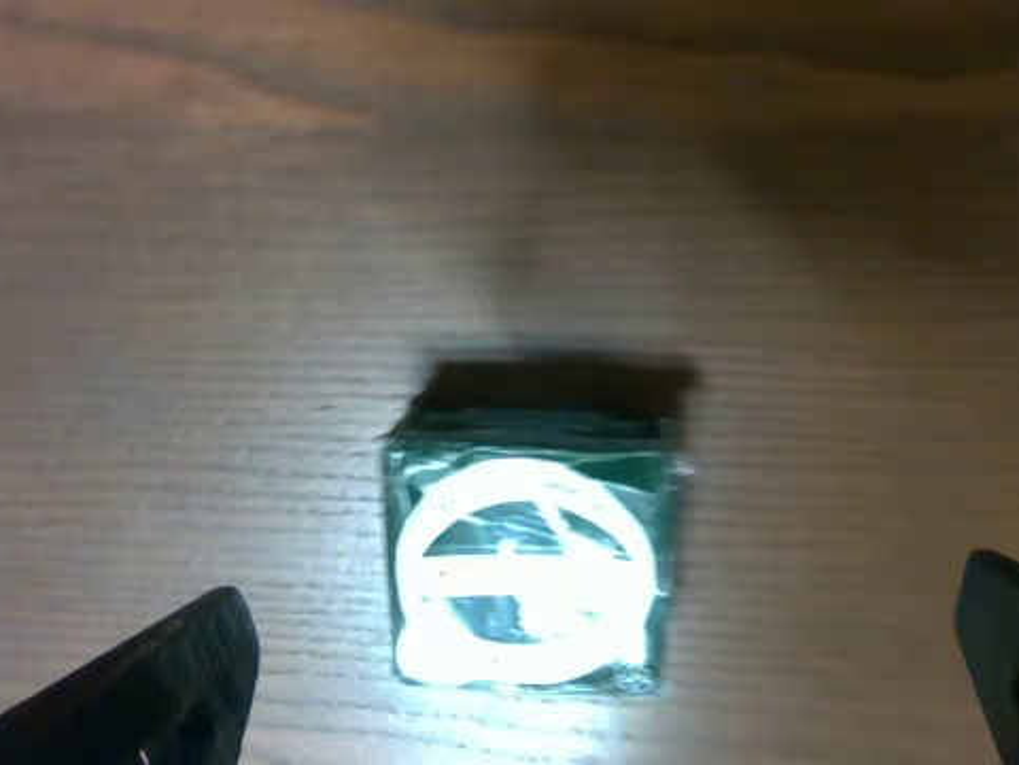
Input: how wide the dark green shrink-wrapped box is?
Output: The dark green shrink-wrapped box: about 62 millimetres.
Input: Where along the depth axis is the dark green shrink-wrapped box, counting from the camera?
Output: 146 millimetres, roughly.
